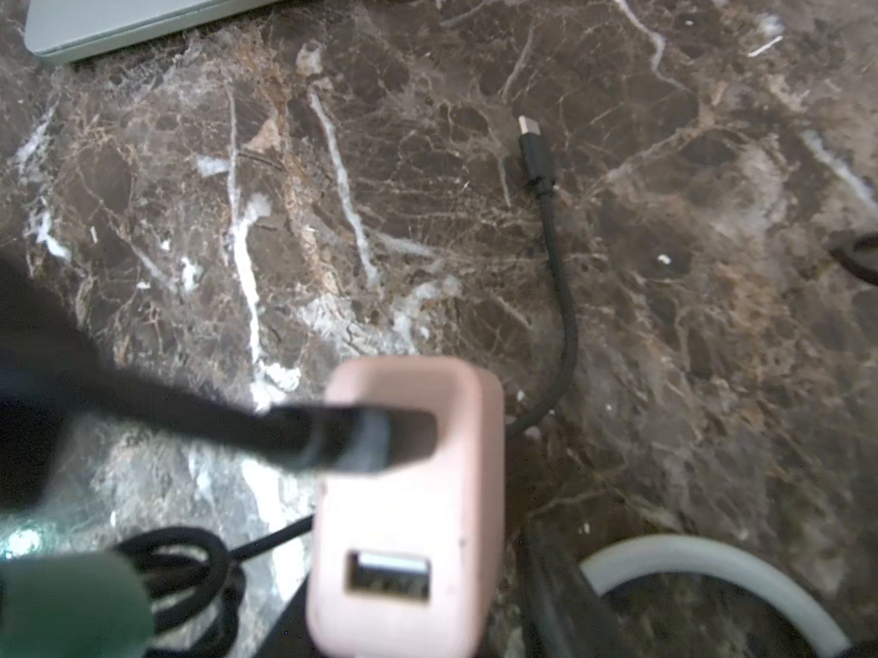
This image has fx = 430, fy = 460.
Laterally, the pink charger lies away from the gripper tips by 0.005 meters to the left.
